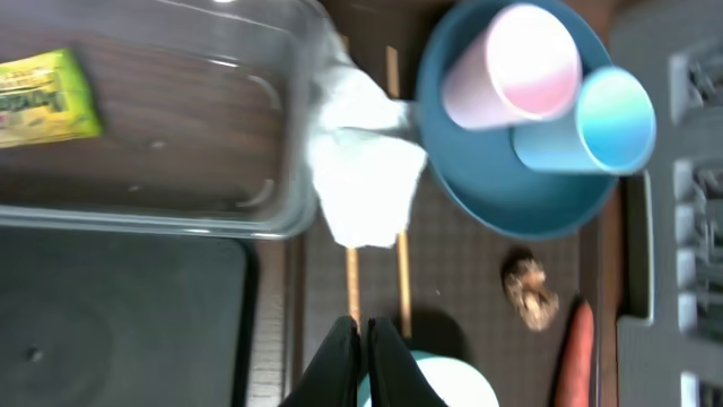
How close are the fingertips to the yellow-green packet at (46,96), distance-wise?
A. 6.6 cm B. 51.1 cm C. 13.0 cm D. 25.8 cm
D.
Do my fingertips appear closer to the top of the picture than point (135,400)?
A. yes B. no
A.
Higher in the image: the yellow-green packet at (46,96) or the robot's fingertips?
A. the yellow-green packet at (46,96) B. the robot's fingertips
A.
